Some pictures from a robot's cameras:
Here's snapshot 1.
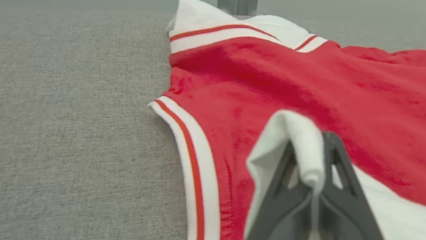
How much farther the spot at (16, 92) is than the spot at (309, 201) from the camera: 188 mm.
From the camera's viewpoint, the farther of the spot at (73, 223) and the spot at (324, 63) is the spot at (324, 63).
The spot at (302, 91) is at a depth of 244 mm.
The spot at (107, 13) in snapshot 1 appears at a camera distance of 380 mm.
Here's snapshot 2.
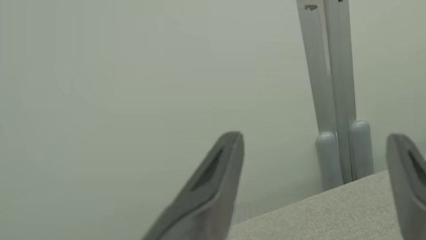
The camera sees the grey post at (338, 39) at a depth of 536 mm.
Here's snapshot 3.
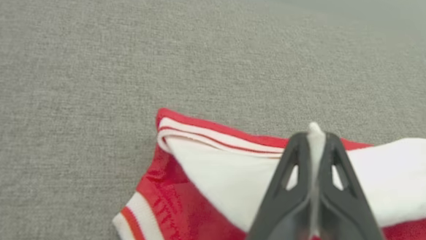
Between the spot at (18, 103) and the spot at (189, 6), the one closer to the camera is the spot at (18, 103).
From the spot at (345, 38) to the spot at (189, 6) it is 151 mm.
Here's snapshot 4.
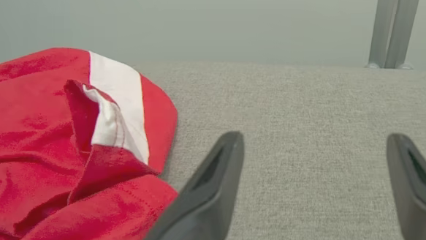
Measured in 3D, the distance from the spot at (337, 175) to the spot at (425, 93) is 162 mm.
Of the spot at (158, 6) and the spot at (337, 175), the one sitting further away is the spot at (158, 6).
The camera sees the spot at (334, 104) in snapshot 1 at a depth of 239 mm.
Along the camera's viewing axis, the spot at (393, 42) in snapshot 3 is 362 mm out.
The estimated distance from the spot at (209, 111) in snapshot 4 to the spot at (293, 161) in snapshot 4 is 99 mm.
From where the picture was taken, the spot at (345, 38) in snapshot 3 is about 340 mm away.
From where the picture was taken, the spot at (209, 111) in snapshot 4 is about 325 mm away.
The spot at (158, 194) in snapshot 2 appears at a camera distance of 660 mm.
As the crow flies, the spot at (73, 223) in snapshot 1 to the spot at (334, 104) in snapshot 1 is 169 mm.
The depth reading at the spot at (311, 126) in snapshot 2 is 615 mm.
